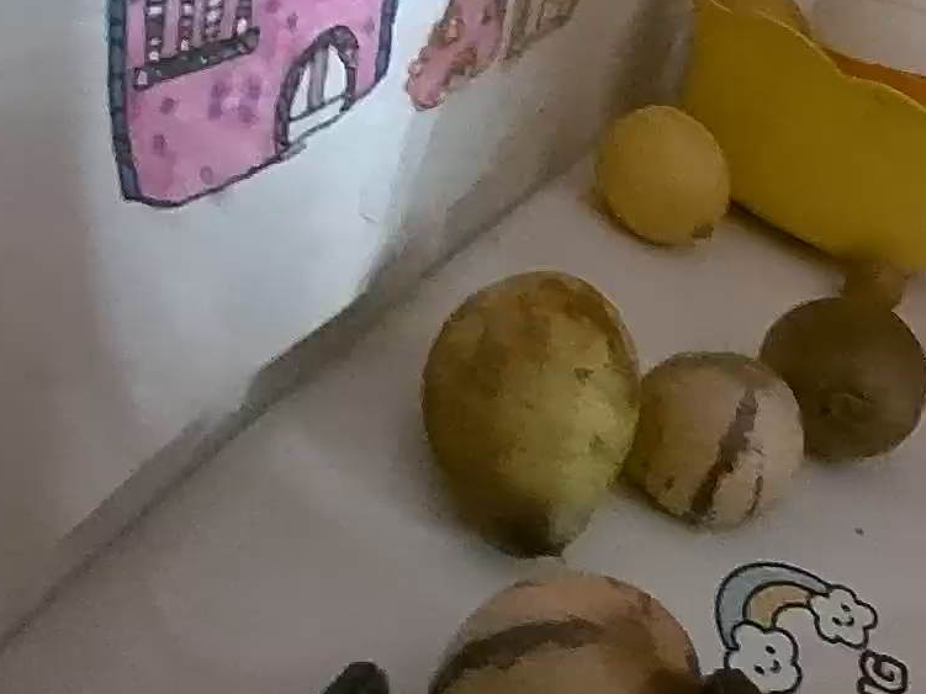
### For a 8.9 centimeters opening, is the large yellow-green fruit at column 533, row 371 narrow enough? True or false?
True.

### How far is the large yellow-green fruit at column 533, row 371 from where the picture was taken? Reply in plain English.
I'd say 19.6 centimeters.

### Which would the camera see as farther away: the striped melon at column 718, row 443 or the lemon at column 662, row 170? Reply in plain English.
The lemon, I'd say.

